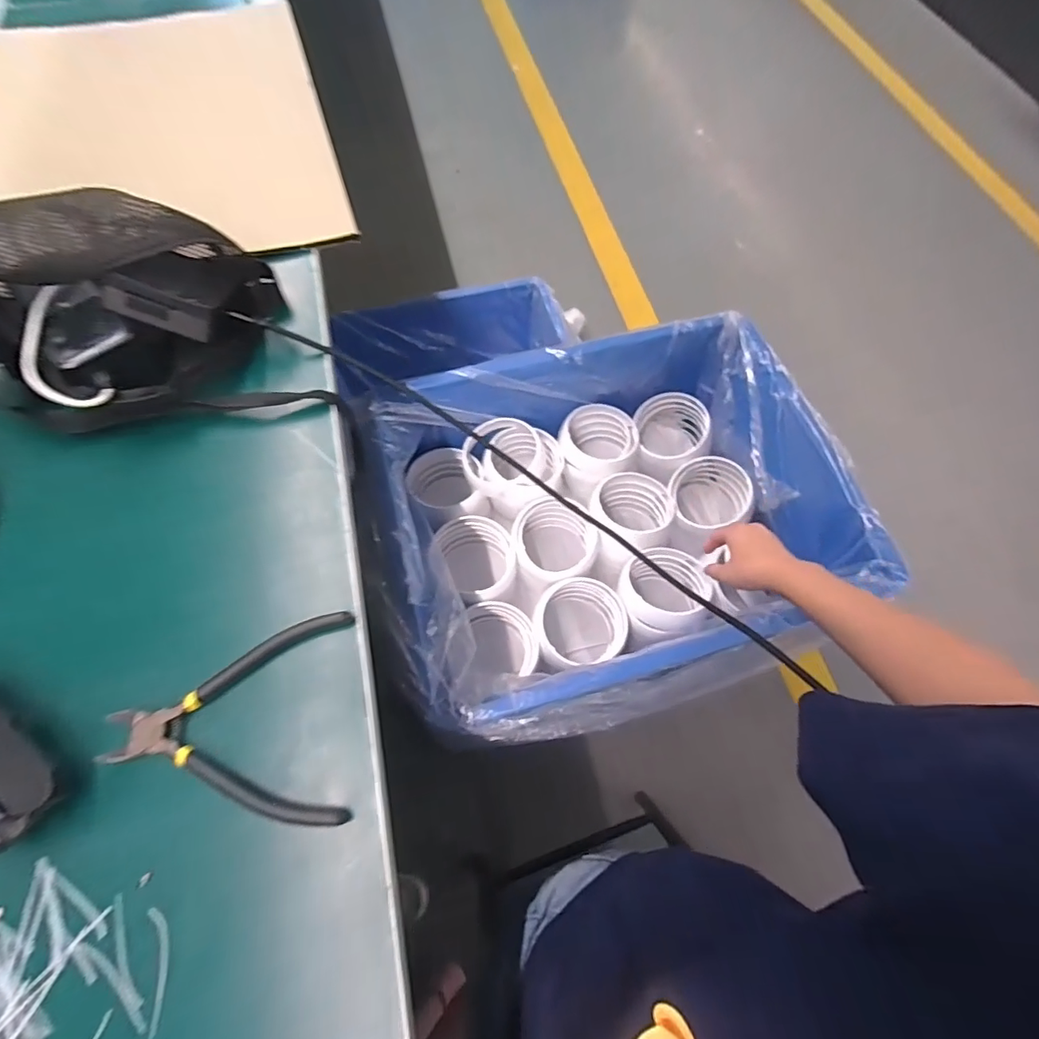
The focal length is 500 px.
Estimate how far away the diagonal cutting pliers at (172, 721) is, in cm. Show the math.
Opposite edges: (98, 761), (354, 617)
Actual size across the view: about 17.7 cm
Size in pixels = sqrt((354 - 98)^2 + (761 - 617)^2) = 294 px
Depth = focal length * actual size / size in pixels = 500 * 17.7 / 294 = 30.1 cm
